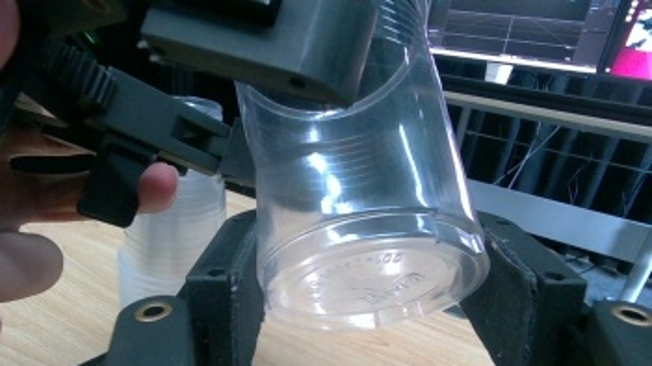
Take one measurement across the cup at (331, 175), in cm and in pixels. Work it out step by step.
Real size ~ 4.4 cm
Opposite edges: (257, 195), (453, 143)
Size in pixels = sqrt((453 - 257)**2 + (195 - 143)**2) = 203 px
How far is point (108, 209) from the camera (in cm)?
13.4
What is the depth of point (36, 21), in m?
0.089
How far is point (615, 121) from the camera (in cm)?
87.6
